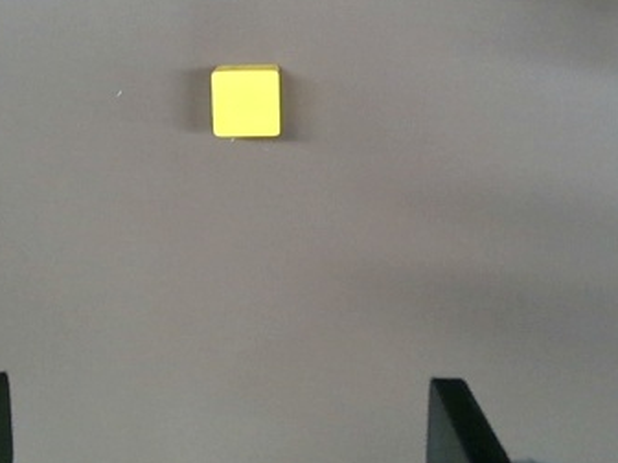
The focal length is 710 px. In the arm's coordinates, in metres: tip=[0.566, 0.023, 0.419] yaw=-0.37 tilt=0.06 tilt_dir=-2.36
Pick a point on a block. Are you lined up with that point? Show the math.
Block: pixel (249, 100)
Going straight down, the gripper lands at: (264, 135)
Offset right in the picture ≈ -0.011 m
Offset up in the picture ≈ 0.026 m
Picture right, in the arm's axes = (cos(yaw), sin(yaw)) = (cos(-0.37), sin(-0.37)) = (0.932, -0.362)
Picture up, in the arm's axes = (-sin(yaw), cos(yaw)) = (0.362, 0.932)
Move = offset right · picture right + offset up · picture up = -0.011 · (0.932, -0.362) + 0.026 · (0.362, 0.932) = (-0.001, 0.028) m
New position = tip + move = (0.566, 0.023) + (-0.001, 0.028) = (0.565, 0.051) m
Distance to move = √((-0.001)² + 0.028²) = 0.028 m
Lined up (within 0.02 m)? 0.028 ≥ 0.02, so no
